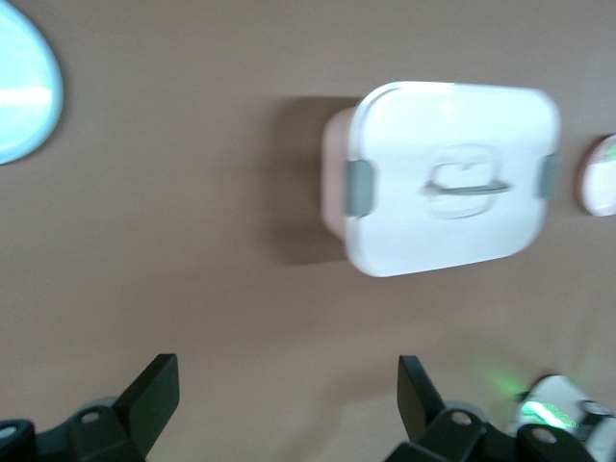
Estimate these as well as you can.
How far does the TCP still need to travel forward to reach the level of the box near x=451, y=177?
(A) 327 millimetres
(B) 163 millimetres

(A)

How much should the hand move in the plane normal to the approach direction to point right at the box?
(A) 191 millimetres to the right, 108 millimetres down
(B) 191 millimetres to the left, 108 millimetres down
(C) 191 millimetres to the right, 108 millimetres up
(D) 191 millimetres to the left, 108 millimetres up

(C)

